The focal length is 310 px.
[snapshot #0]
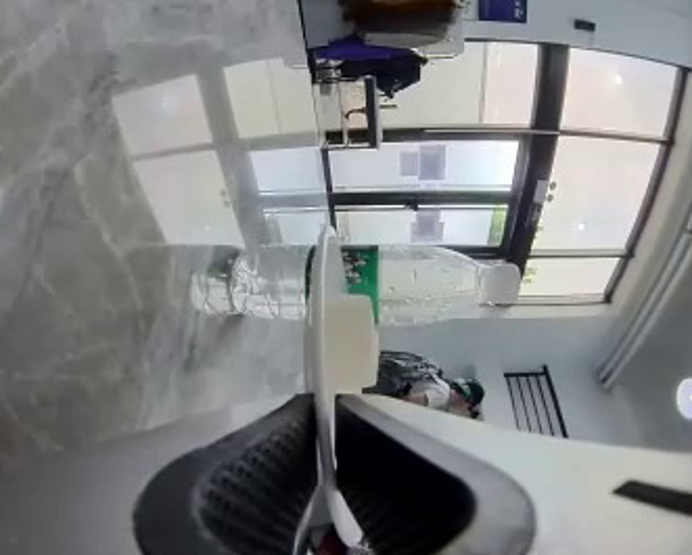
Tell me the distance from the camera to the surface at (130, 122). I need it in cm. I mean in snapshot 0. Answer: 13.5 centimetres.
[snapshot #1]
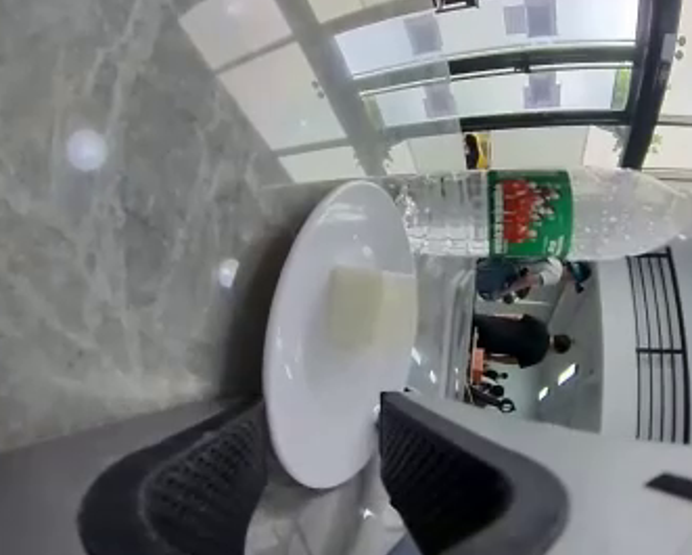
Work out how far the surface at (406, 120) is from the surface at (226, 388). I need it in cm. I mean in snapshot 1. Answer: 25.0 centimetres.
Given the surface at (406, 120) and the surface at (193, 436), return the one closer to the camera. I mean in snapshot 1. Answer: The surface at (193, 436).
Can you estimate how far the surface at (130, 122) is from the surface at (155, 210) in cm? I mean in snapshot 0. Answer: 5.3 centimetres.
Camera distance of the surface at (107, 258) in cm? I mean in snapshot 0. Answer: 13.3 centimetres.
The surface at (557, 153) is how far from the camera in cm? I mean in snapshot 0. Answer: 312.6 centimetres.
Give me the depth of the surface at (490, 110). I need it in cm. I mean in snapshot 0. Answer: 298.7 centimetres.
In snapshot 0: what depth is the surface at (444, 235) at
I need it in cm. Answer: 402.2 centimetres.
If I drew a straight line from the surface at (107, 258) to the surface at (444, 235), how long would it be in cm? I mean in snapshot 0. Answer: 416.8 centimetres.
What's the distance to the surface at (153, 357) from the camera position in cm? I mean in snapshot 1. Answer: 7.6 centimetres.
